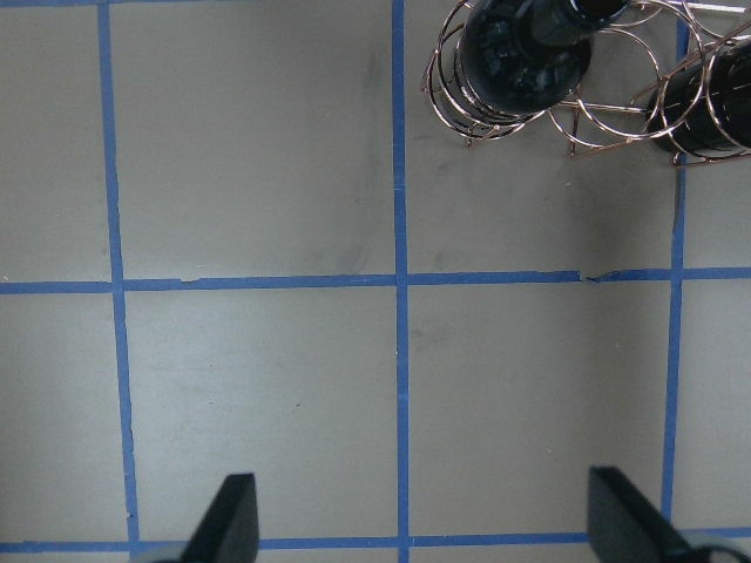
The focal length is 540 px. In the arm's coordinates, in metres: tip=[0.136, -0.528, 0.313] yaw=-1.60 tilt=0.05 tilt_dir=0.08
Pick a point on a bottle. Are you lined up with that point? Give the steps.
Bottle: pixel (525, 49)
Where the gripper would land: (395, 332)
Error right in the picture: about 0.062 m
Error up in the picture: about 0.168 m
Picture right, in the arm's axes = (cos(yaw), sin(yaw)) = (cos(-1.60), sin(-1.60)) = (-0.029, -1.000)
Picture up, in the arm's axes = (-sin(yaw), cos(yaw)) = (1.000, -0.029)
Move = error right * picture right + error up * picture up = 0.062 * (-0.029, -1.000) + 0.168 * (1.000, -0.029) = (0.166, -0.067) m
Target = tip + move = (0.136, -0.528) + (0.166, -0.067) = (0.302, -0.595) m
Distance to move = sqrt(0.166^2 + (-0.067)^2) = 0.179 m
Lined up (within 0.02 m)? 0.179 >= 0.02, so no
